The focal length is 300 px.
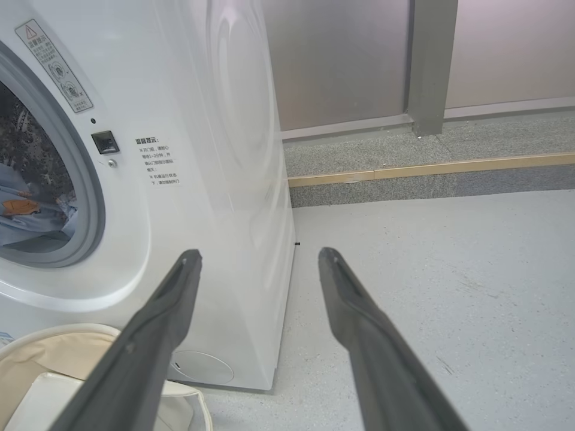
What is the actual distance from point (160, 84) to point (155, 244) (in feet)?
0.583

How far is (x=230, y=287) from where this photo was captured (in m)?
0.355

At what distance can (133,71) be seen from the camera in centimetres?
22.4

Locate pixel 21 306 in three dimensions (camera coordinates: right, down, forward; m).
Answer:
(-0.450, 0.156, 0.448)

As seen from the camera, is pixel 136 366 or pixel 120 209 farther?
pixel 120 209

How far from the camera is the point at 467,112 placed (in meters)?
1.096

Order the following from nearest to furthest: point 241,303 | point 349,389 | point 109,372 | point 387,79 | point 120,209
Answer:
1. point 109,372
2. point 120,209
3. point 241,303
4. point 349,389
5. point 387,79

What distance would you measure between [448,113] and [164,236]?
1.135m

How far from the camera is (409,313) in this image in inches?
24.96

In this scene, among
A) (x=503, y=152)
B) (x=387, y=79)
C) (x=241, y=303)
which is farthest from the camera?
(x=387, y=79)

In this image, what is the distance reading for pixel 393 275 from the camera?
72.9cm

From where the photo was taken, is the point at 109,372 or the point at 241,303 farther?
the point at 241,303

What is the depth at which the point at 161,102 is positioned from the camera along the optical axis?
9.27 inches

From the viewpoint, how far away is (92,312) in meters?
0.424

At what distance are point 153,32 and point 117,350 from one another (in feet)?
0.762

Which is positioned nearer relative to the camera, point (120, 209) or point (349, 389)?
point (120, 209)

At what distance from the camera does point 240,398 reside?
1.700 feet

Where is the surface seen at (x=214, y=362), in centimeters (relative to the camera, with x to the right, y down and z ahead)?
(-11.7, 23.4, 45.8)

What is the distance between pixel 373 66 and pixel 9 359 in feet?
3.988

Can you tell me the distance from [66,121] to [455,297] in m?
0.747

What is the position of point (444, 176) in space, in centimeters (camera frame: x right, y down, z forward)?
(47.2, -11.7, 92.8)

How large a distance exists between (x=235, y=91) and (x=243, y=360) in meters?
0.390

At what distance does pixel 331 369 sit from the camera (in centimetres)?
55.4
